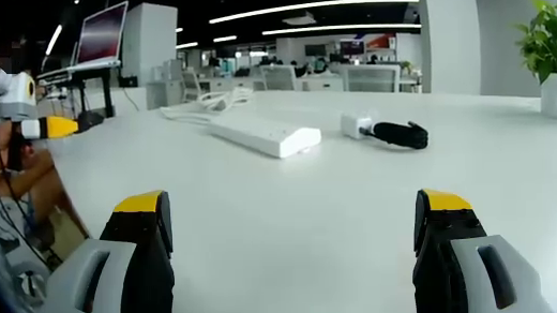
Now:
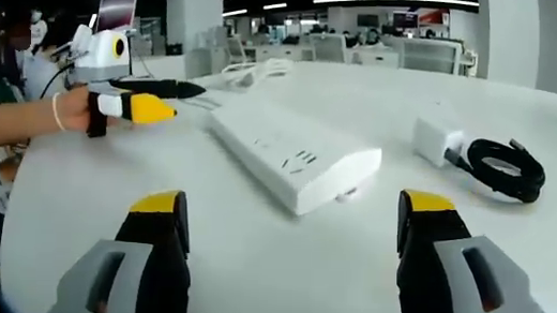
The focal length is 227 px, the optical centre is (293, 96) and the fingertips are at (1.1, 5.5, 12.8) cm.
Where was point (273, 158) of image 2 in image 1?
[262, 136]
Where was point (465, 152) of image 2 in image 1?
[372, 128]
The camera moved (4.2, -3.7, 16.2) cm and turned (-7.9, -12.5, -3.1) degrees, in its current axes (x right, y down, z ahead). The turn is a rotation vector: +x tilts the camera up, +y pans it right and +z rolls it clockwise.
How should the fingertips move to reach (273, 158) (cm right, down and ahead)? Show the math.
Match in image 1: (262, 136)
Lens distortion: small
Corrected for the turn = (262, 136) rotated by (7.9, 12.5, 3.1) degrees = (311, 104)
Shift in y = 104 − 158 = -54 px
Pixels from centre = 104 − 96 = 8 px
Depth = (focal length × move down − pixels from centre × move ahead) / shift = (227 × (-3.7) − 8 × 16.2) / (-54) = (-839.9 − 129.6) / (-54) = -969.5 / (-54) = 18.0 cm
Right of the camera ≈ -1.6 cm
Down from the camera ≈ 5.1 cm
From the fingertips = (right, down, depth) − fingertips = (-1.6, 5.1, 18.0) − (1.1, 5.5, 12.8) = (-2.7, -0.4, 5.2) cm
Between the fingers? no
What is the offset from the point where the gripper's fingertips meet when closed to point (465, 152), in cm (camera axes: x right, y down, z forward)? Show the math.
Match in image 1: (372, 128)
Lens distortion: too large to triangulate
Estimated depth ≈ 17.4 cm
Right of the camera ≈ 17.3 cm
Down from the camera ≈ 5.7 cm
From the fingertips = (right, down, depth) − fingertips = (17.3, 5.7, 17.4) − (1.1, 5.5, 12.8) = (16.2, 0.2, 4.6) cm
Between the fingers? no
